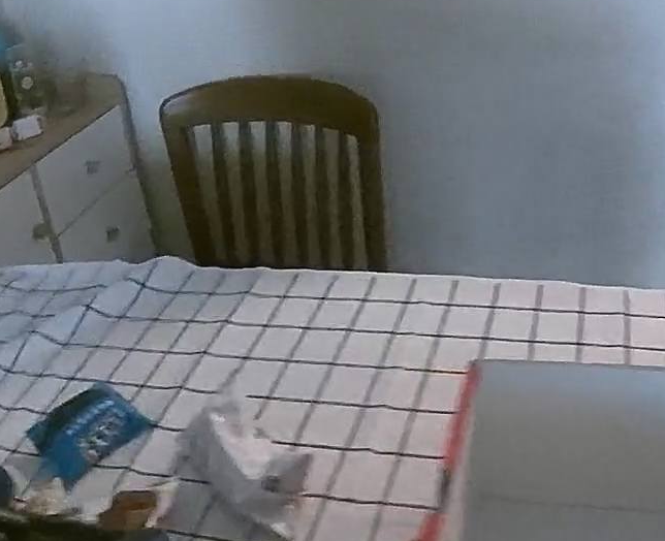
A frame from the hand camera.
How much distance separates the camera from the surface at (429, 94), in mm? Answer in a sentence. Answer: The surface at (429, 94) has a depth from the camera of 1306 millimetres.
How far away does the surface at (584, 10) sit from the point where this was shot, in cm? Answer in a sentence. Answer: The distance between the lens and the surface at (584, 10) is 115.7 centimetres.
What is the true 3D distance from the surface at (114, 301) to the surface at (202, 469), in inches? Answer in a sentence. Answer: Between the surface at (114, 301) and the surface at (202, 469), the distance is 11.4 inches.
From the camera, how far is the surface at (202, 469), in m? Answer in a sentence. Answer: The surface at (202, 469) appears at a camera distance of 0.526 metres.
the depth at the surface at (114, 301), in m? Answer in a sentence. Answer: The surface at (114, 301) sits 0.762 metres from the camera.
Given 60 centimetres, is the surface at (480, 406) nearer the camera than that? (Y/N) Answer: Y
